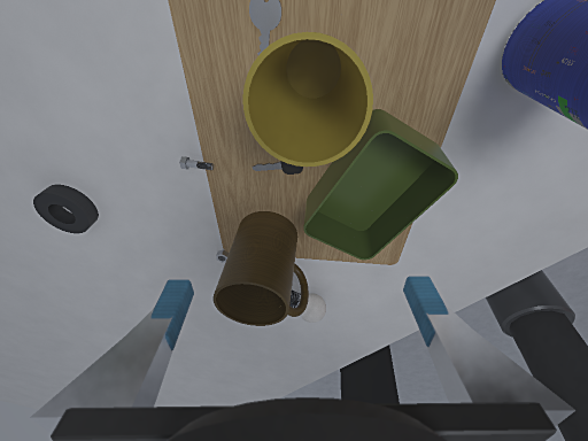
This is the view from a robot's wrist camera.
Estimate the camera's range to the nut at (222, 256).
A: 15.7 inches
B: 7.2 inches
A

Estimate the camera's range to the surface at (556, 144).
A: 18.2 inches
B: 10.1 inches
B

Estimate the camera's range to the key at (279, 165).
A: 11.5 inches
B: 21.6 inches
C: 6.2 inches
A

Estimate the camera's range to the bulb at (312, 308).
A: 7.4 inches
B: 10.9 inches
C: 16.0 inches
C

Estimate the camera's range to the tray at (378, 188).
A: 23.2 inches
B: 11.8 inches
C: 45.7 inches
B

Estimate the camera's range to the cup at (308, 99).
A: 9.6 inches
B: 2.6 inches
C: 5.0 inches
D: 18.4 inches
A

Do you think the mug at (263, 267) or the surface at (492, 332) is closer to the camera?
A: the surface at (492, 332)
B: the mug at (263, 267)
B

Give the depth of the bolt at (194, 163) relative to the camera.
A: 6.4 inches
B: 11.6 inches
B

